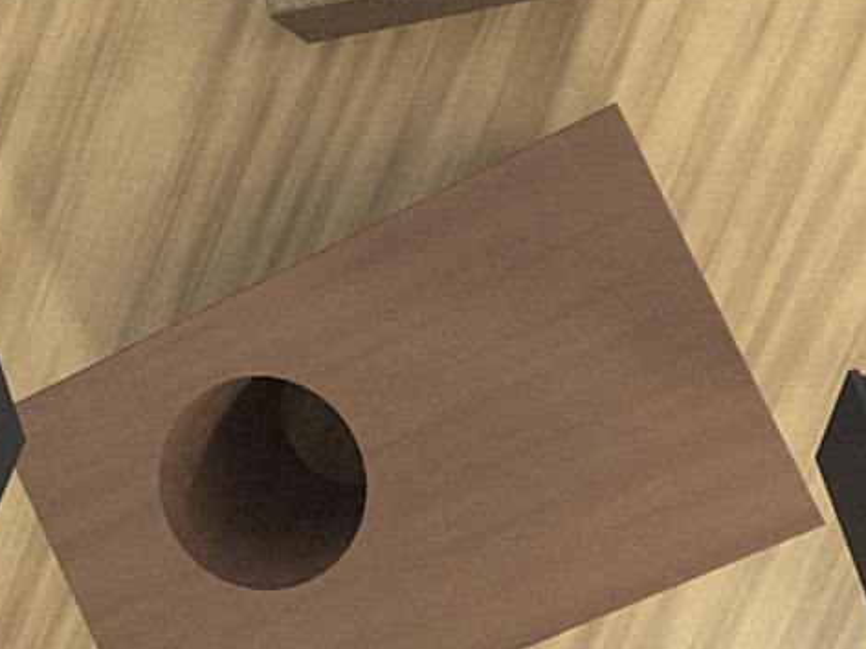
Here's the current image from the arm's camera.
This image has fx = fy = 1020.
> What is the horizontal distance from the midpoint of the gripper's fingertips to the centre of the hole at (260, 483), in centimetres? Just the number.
3.7
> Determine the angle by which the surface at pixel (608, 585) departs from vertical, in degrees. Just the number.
90
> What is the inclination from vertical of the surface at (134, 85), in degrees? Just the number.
90
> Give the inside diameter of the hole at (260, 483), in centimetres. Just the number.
3.6
